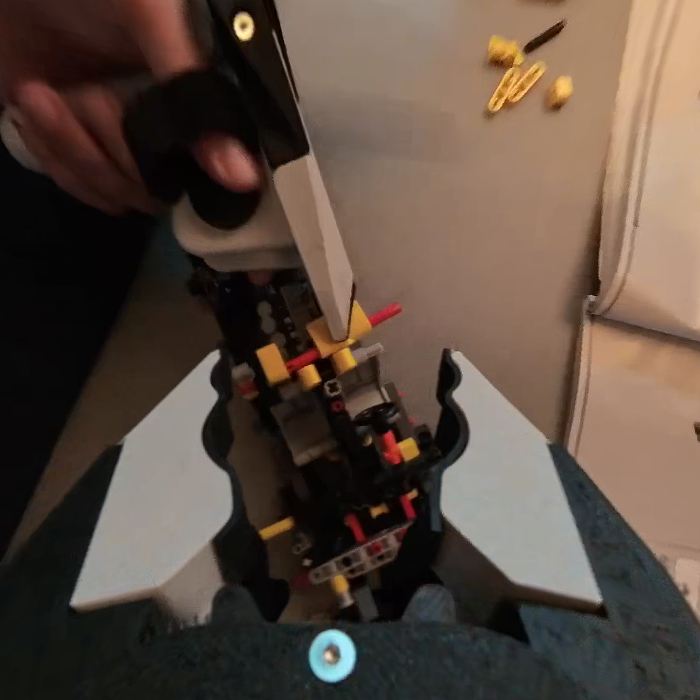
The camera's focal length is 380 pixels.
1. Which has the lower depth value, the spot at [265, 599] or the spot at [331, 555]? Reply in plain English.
The spot at [331, 555], it seems.
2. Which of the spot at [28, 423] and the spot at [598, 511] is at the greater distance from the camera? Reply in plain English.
The spot at [28, 423] is further.
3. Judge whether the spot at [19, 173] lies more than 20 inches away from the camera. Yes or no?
No.
